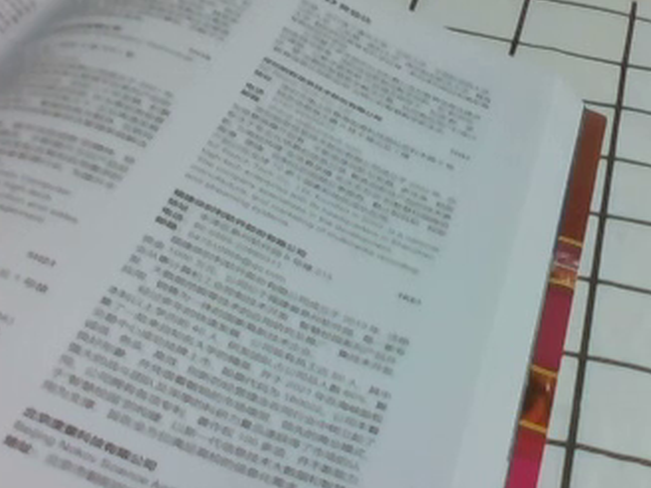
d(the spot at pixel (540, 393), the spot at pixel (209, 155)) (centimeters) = 12.6
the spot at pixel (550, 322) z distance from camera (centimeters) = 36.4
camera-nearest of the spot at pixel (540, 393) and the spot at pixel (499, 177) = spot at pixel (540, 393)
